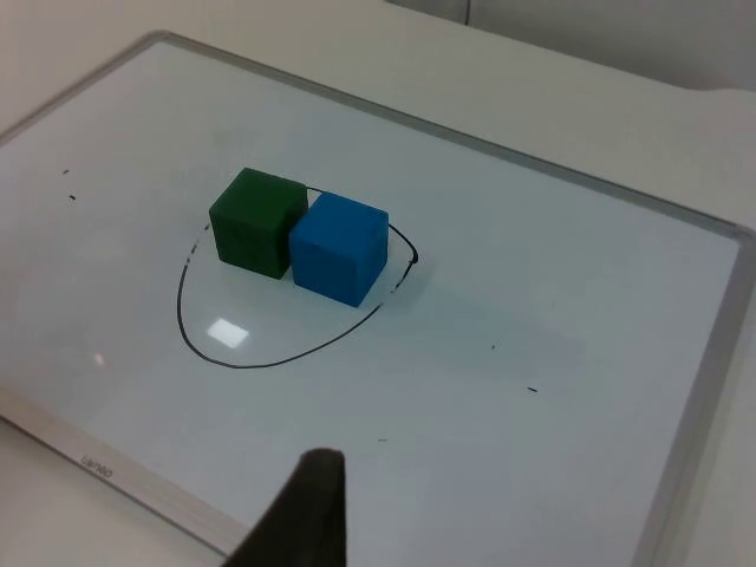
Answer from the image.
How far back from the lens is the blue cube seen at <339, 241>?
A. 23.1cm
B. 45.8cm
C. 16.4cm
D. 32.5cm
B. 45.8cm

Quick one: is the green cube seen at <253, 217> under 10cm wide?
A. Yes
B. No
A. Yes

